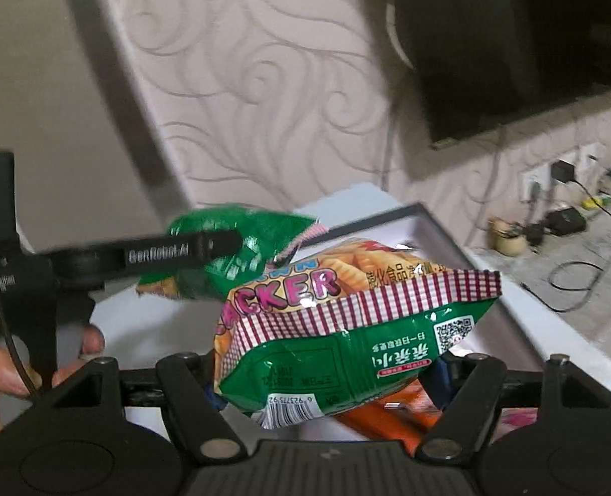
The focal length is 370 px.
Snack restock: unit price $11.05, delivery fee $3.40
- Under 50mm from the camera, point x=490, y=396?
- no
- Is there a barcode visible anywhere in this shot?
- Yes, there's a barcode on the snack packet.
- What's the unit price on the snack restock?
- $11.05
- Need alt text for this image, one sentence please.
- A robot gripper holds a green snack packet with a checkered band over a tray, with a patterned wall behind.
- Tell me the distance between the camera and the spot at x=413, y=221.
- Roughly 418mm.
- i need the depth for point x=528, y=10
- Depth: 541mm.
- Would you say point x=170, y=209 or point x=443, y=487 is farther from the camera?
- Point x=170, y=209, it's more distant.
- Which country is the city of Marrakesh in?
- Morocco
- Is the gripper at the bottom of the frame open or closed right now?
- Partly open, around a packet
